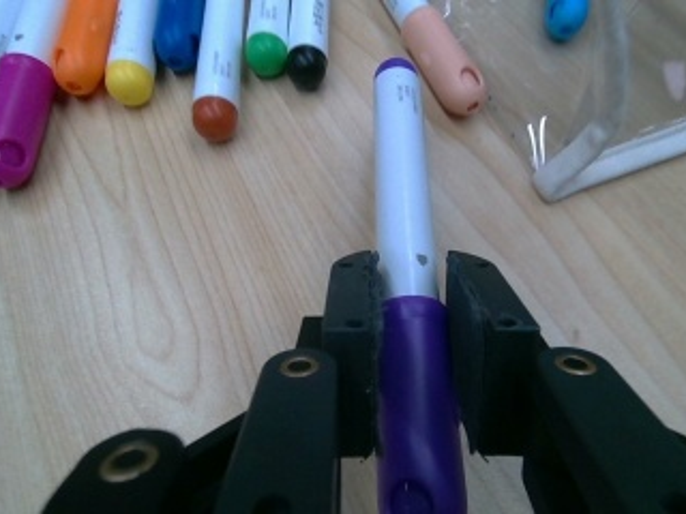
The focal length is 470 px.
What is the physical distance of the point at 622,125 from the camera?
0.559ft

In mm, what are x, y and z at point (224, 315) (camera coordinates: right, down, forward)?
(-34, 17, 137)

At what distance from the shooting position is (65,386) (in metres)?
0.128

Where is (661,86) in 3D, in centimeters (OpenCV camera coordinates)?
(12.9, -6.9, 18.0)

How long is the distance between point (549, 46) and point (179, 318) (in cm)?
18.0

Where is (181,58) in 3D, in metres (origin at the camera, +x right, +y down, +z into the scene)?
(-0.058, -0.072, 0.171)

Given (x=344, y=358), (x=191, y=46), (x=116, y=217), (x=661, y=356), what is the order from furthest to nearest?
(x=191, y=46) > (x=116, y=217) > (x=661, y=356) > (x=344, y=358)

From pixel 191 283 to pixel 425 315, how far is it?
0.079 meters

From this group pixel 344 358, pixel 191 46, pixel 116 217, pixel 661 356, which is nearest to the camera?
pixel 344 358

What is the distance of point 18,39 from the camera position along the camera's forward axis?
6.50 inches

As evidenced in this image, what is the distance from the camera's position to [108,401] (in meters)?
0.126

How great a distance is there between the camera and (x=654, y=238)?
0.148 m

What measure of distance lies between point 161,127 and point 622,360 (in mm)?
168

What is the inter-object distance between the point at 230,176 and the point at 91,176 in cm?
4.5

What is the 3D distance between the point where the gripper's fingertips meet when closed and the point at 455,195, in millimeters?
56

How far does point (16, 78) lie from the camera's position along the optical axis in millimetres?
157

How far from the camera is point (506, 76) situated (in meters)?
0.182

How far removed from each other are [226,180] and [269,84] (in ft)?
0.153

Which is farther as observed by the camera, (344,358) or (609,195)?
(609,195)

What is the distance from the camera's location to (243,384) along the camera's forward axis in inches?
5.03

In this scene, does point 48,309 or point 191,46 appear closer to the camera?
point 48,309

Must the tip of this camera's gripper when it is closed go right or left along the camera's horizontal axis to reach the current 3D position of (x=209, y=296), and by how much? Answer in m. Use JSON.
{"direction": "left", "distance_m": 0.055}

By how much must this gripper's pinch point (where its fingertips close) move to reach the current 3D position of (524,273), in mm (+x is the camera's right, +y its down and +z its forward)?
(41, -2, 31)

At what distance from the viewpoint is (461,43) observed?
190mm

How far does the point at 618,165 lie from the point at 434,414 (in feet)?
0.417

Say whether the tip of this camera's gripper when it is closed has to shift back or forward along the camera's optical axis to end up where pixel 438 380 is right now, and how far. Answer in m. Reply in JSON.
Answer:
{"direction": "back", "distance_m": 0.028}

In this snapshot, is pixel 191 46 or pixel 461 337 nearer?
pixel 461 337
